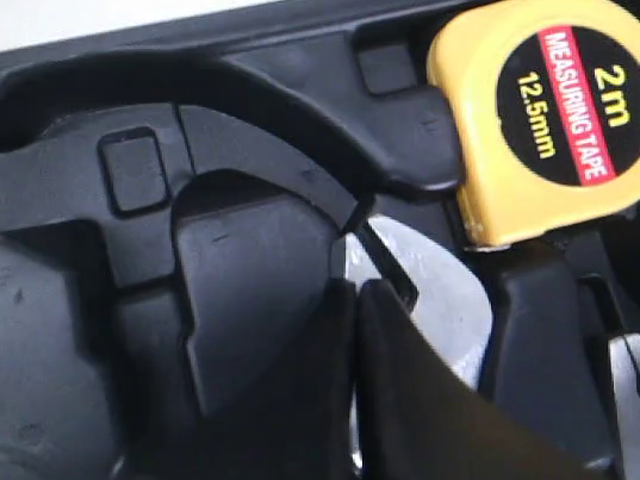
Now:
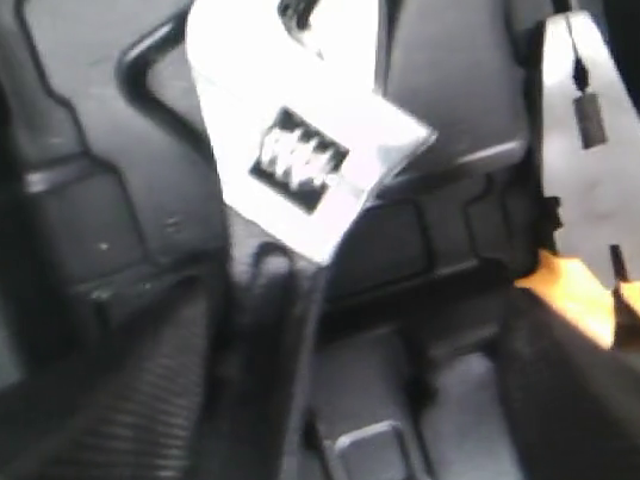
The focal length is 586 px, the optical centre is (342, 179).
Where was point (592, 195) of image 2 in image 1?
out of view
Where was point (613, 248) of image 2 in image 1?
out of view
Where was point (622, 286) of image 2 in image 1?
out of view
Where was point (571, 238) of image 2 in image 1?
out of view
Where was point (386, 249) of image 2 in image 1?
out of view
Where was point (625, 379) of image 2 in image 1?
on the gripper
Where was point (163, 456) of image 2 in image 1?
on the gripper
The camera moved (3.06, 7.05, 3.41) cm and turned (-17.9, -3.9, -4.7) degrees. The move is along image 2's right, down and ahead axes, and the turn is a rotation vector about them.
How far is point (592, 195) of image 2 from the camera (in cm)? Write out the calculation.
In image 1: out of view, so can't triangulate
Depth by eye ~ 14.1 cm
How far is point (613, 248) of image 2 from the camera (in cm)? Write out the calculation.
In image 1: out of view, so can't triangulate
Depth by eye ~ 14.5 cm
